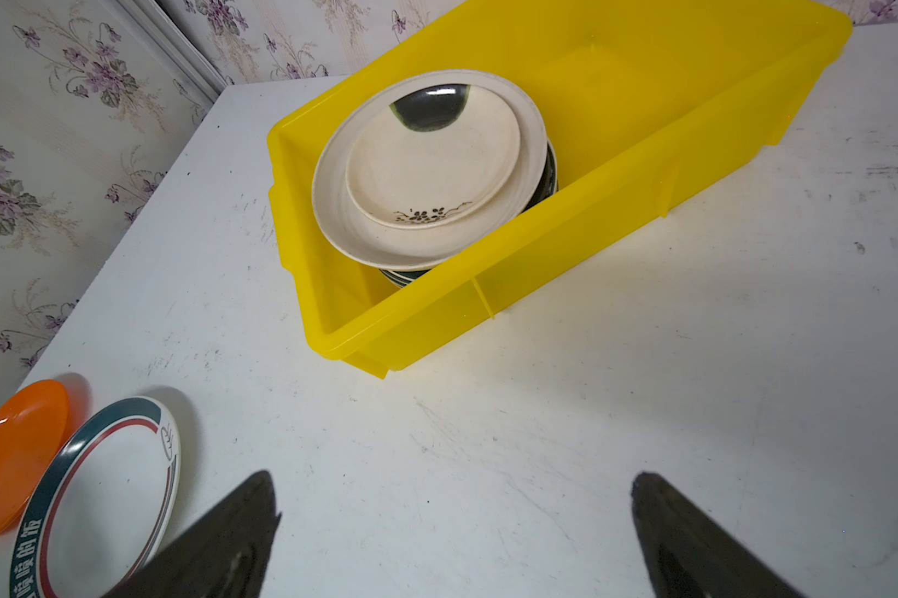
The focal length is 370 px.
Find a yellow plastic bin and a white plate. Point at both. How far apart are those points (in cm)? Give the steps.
Yellow plastic bin: pixel (668, 59), depth: about 32.7 cm
White plate: pixel (394, 248), depth: about 29.7 cm
Gap across the image: about 28.7 cm
Depth gap = 32.7 - 29.7 = 3.0 cm
Straight-line distance = sqrt(gap across the image^2 + depth gap^2) = sqrt(28.7^2 + 3.0^2) = 28.9 cm
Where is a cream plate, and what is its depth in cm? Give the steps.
Position in the image: (434, 153)
Edge pixels: (351, 197), (514, 115)
Apparent span = sqrt((514 - 351)^2 + (197 - 115)^2) = 182 px
Actual span: about 14.9 cm
Depth = focal length * actual span / apparent span = 370 * 14.9 / 182 = 30.3 cm
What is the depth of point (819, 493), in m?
0.20
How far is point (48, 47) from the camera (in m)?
0.49
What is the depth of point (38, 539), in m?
0.34
